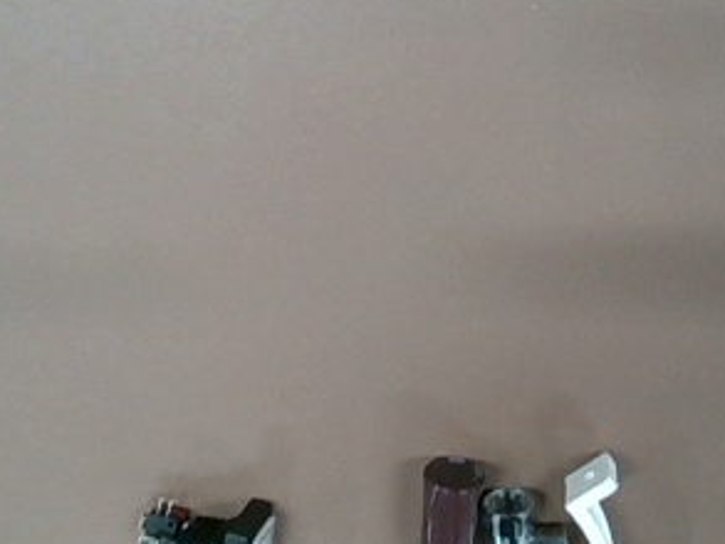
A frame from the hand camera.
* **point 92,45 distance from point 38,335 (mm):** 140
* **est. distance point 60,18 to point 288,352 (mm):** 176
* **spatial distance point 13,43 to point 617,82 (mm):** 257
* **depth reading for point 38,335 (mm):** 464
* **camera depth of point 13,43 (mm):** 420
* **point 553,288 z-depth (mm):** 426
* **range to point 92,45 (mm):** 416
* **point 617,82 depth estimate (mm):** 393
